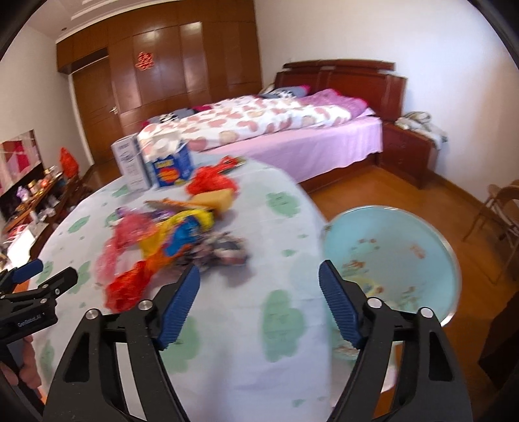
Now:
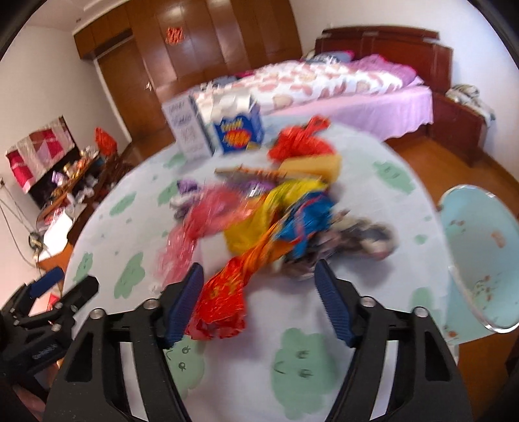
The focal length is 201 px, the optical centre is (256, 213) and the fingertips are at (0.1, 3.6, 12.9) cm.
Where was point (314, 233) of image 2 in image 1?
[187, 245]
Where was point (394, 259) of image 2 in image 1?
[259, 267]
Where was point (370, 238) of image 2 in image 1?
[223, 247]
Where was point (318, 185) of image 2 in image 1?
[201, 213]
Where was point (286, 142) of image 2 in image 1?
[198, 180]
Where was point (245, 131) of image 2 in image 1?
[175, 169]
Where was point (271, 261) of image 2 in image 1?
[164, 265]
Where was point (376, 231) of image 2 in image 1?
[230, 243]
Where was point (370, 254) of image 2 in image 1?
[222, 260]
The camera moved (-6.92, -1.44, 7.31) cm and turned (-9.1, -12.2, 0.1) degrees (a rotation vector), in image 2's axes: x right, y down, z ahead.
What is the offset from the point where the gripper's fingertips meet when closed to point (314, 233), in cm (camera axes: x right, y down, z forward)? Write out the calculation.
Match in image 1: (187, 245)
Lens distortion: too large to triangulate
Depth by eye ≈ 14.6 cm
Right of the camera ≈ 4.4 cm
Down from the camera ≈ 1.6 cm
From the fingertips = (right, down, depth) - fingertips = (4.4, 1.6, 14.6) - (0.1, 3.6, 12.9) = (4.3, -2.0, 1.7) cm
Between the fingers? no
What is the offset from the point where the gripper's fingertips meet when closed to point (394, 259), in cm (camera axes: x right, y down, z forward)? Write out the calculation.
Match in image 1: (259, 267)
Lens distortion: too large to triangulate
Depth by eye ≈ 13.6 cm
Right of the camera ≈ 11.6 cm
Down from the camera ≈ 3.9 cm
From the fingertips = (right, down, depth) - fingertips = (11.6, 3.9, 13.6) - (0.1, 3.6, 12.9) = (11.5, 0.3, 0.7) cm
Between the fingers? no
